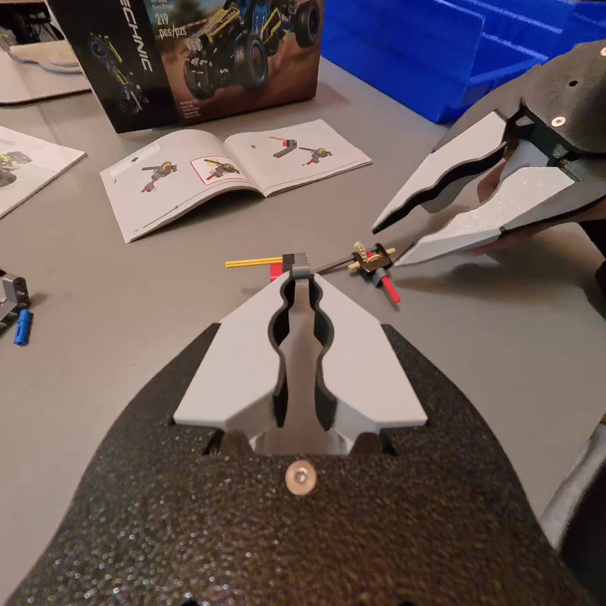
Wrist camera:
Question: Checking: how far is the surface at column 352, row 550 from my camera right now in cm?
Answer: 4.1

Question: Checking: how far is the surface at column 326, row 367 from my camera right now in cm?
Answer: 7.9

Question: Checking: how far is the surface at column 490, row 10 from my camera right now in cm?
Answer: 38.5

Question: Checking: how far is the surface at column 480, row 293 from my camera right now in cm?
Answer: 21.1

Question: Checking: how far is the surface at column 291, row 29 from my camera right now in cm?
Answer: 28.3

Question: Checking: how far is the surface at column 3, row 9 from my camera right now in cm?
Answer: 89.9

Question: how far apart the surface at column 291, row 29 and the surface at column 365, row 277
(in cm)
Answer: 29.9

